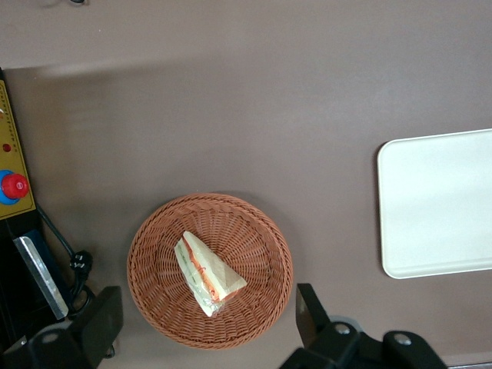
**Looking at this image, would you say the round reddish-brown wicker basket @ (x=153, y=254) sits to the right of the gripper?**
nope

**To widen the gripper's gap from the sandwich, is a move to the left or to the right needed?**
right

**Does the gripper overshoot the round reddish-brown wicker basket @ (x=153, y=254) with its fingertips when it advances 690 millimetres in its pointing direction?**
yep

